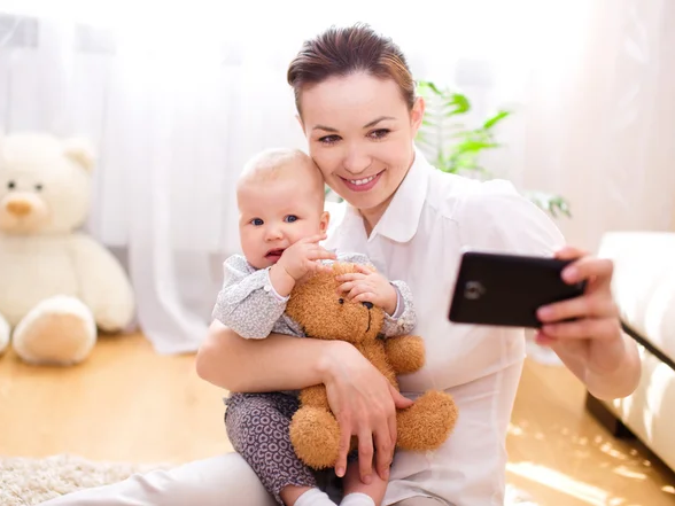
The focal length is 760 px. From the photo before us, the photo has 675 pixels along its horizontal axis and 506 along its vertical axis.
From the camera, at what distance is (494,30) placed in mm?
2684

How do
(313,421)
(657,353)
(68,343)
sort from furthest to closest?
(68,343) > (657,353) > (313,421)

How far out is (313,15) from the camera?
2.70m

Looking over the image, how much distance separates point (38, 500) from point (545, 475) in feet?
3.89

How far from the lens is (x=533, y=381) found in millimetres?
2522

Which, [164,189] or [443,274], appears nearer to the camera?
[443,274]

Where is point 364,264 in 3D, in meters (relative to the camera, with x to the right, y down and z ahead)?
(0.04, 0.02, 1.23)

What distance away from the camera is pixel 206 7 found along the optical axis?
2699mm

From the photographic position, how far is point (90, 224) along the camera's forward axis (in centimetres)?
288

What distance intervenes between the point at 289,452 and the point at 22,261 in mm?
1911

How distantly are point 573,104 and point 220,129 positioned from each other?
4.19ft

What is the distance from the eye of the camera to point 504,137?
276 cm

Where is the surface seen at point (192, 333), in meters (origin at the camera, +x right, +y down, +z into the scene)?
(-0.52, 0.29, 2.75)

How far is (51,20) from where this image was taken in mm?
2638

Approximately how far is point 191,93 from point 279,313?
1.82m

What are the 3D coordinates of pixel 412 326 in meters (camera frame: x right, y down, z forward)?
(0.12, 0.12, 1.20)

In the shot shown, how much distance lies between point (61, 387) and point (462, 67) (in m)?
1.76

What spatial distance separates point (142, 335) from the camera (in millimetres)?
2834

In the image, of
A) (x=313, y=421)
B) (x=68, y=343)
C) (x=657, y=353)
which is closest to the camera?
(x=313, y=421)

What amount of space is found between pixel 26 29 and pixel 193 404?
1.45 metres

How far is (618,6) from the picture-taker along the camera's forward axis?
8.62 ft

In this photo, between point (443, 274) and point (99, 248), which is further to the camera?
point (99, 248)
